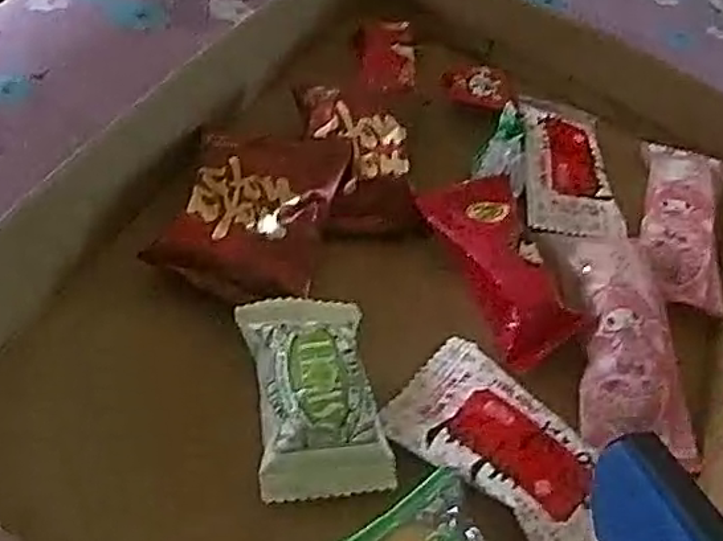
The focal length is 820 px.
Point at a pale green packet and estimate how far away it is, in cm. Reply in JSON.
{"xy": [315, 400], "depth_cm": 20.2}
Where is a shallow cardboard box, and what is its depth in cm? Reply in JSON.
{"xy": [76, 207], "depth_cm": 23.4}
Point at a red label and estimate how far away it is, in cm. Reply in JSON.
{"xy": [491, 454], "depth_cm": 19.8}
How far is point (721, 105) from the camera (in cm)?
31.2
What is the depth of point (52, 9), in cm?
34.0
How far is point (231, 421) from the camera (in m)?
0.214
